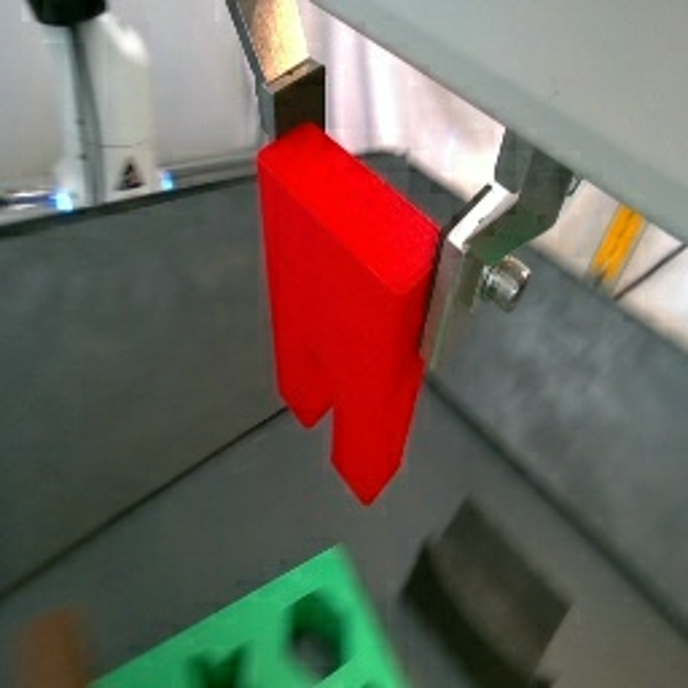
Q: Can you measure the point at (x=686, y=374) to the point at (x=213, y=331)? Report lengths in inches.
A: 21.8 inches
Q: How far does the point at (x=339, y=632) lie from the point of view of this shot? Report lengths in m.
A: 0.343 meters
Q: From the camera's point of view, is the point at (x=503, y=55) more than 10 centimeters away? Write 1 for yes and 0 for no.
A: 0
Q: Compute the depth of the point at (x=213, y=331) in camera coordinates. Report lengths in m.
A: 0.463 meters
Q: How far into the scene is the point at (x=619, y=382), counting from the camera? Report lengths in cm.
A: 51.6 centimeters
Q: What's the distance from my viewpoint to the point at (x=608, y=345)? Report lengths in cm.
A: 53.1 centimeters
